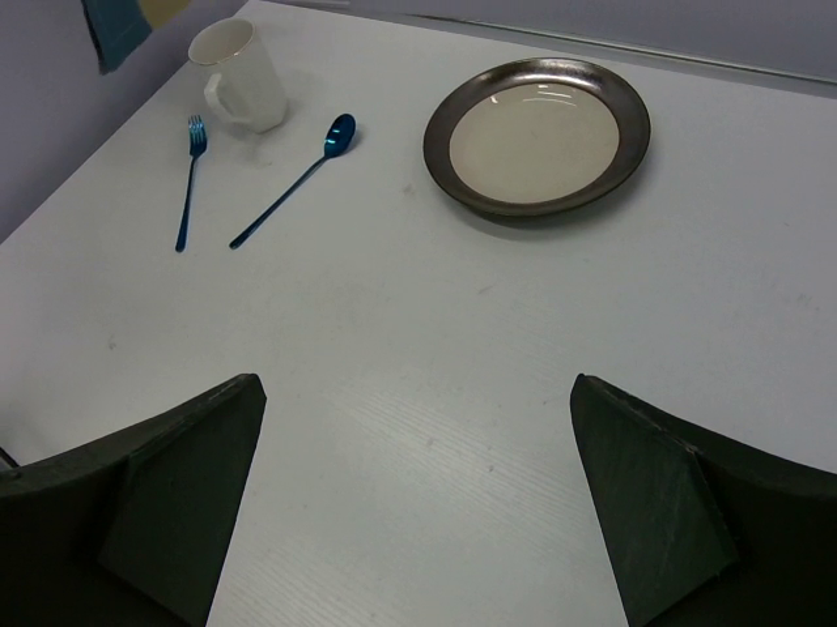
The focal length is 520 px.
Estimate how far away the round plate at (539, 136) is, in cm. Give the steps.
Actual size ≈ 22.4 cm
Edge pixels: (424, 137), (649, 137)
Size in pixels = 649 − 424 = 225 px
Distance = focal length × actual size ÷ size in pixels = 520 × 22.4 ÷ 225 = 51.8 cm
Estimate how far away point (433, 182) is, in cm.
55.1
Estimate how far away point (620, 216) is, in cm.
47.8
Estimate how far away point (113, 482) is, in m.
0.078
